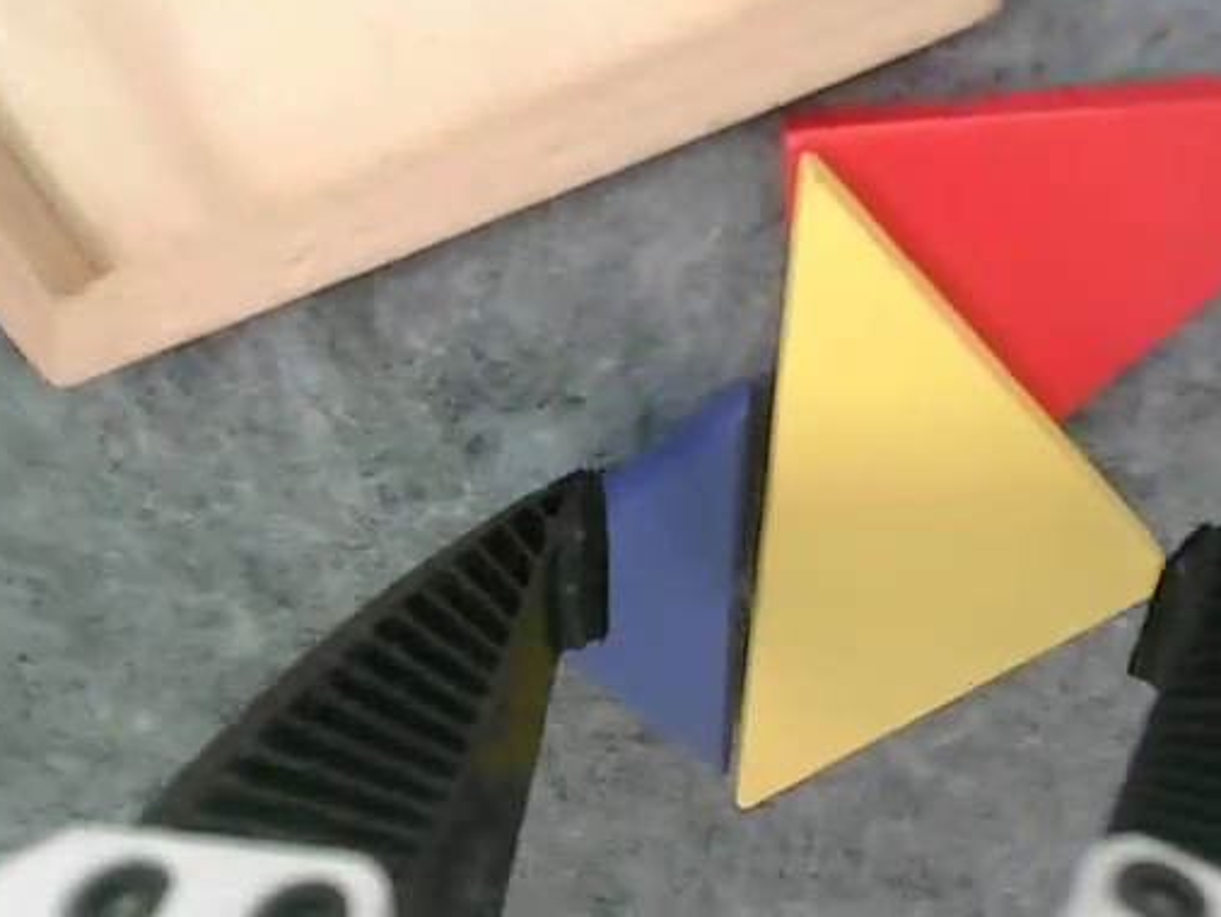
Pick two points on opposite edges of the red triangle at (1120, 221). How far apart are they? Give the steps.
Physical size: about 3.4 cm
Edges: (1107, 86), (1135, 358)
Apparent size = sqrt((1135 - 1107)^2 + (358 - 86)^2) = 273 px
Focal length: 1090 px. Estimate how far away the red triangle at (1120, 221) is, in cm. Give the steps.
Depth = focal length * physical size / apparent size = 1090 * 3.4 / 273 = 13.6 cm
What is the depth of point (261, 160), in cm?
12.9
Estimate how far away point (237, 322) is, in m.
0.141
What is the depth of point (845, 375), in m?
0.131
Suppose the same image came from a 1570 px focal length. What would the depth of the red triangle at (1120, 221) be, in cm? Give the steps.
Depth = focal length * physical size / apparent size = 1570 * 3.4 / 273 = 19.6 cm
